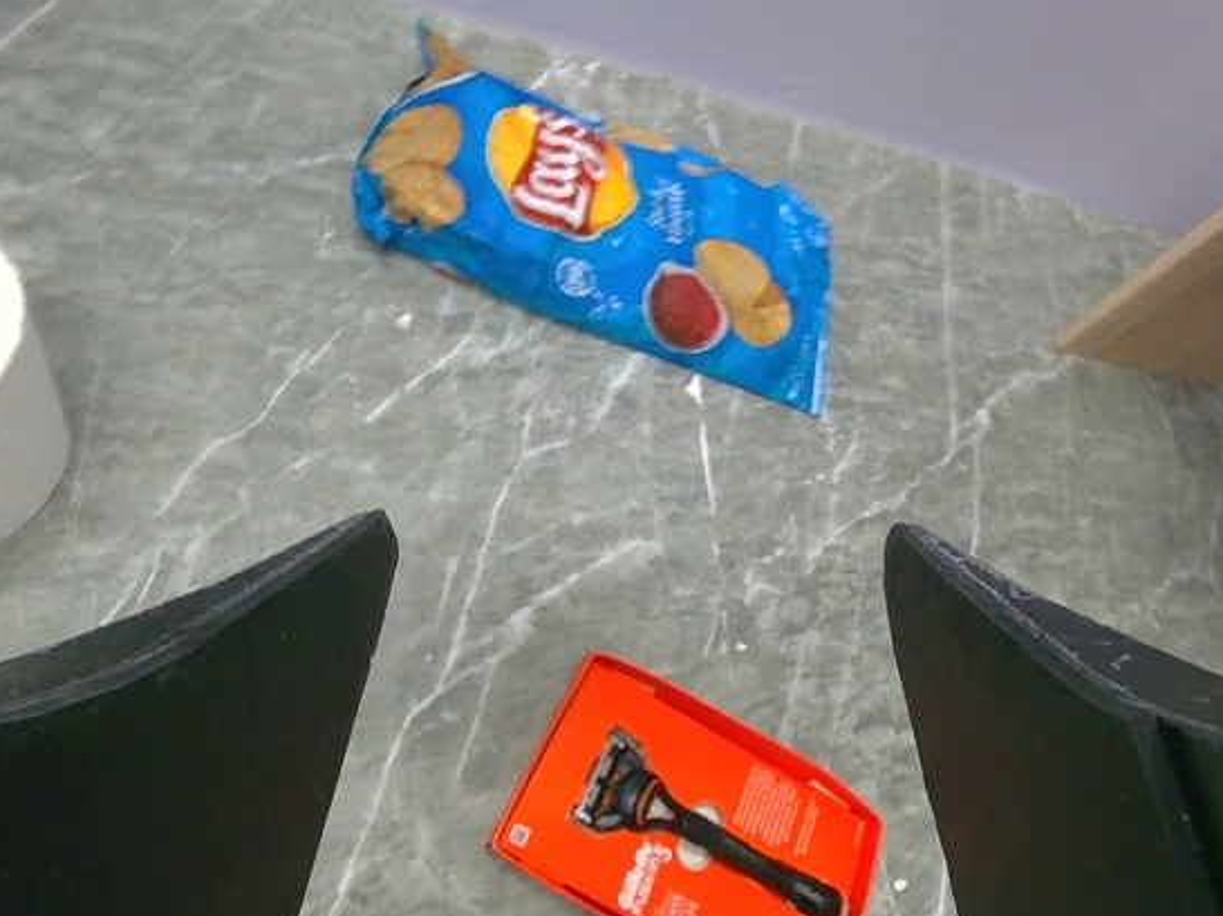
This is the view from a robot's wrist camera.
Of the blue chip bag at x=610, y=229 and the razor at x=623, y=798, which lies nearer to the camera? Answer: the razor
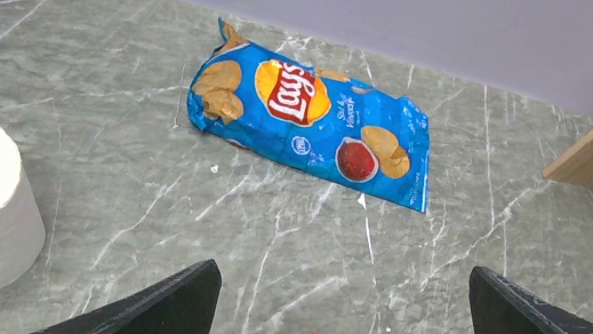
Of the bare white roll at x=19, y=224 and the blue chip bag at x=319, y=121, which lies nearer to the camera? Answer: the bare white roll
